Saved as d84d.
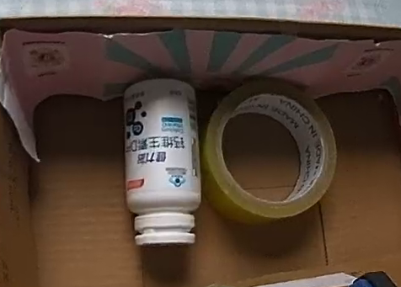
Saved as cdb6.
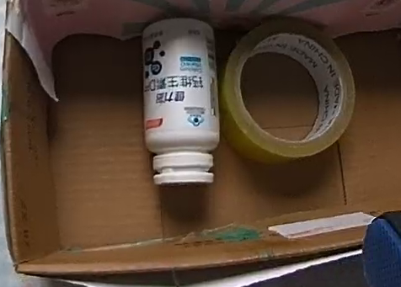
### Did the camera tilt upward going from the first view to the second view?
No.

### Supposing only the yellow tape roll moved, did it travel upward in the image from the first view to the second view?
Yes.

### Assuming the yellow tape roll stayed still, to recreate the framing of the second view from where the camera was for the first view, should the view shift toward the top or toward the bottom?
Toward the bottom.

